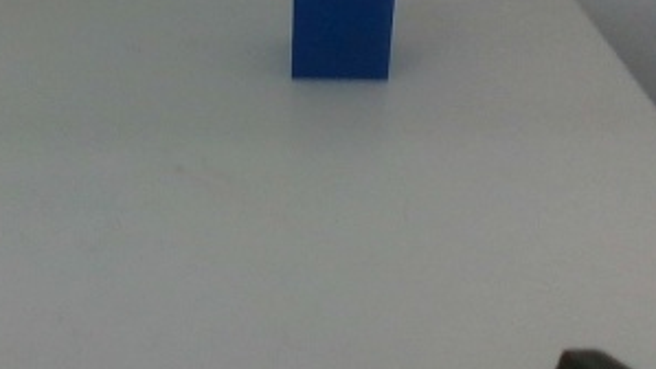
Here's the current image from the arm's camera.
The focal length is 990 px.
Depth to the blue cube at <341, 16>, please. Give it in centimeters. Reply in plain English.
The camera sees the blue cube at <341, 16> at a depth of 50.2 centimeters.
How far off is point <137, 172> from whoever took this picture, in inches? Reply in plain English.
From the viewpoint of this photo, point <137, 172> is 17.2 inches away.
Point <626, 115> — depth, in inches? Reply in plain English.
Measured from the camera, point <626, 115> is 19.7 inches away.
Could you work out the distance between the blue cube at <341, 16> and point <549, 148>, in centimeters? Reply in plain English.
The distance separating the blue cube at <341, 16> and point <549, 148> is roughly 11.9 centimeters.
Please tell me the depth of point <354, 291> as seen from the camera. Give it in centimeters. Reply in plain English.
Point <354, 291> lies at roughly 37.6 centimeters from the camera.
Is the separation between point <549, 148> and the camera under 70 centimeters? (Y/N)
Y.
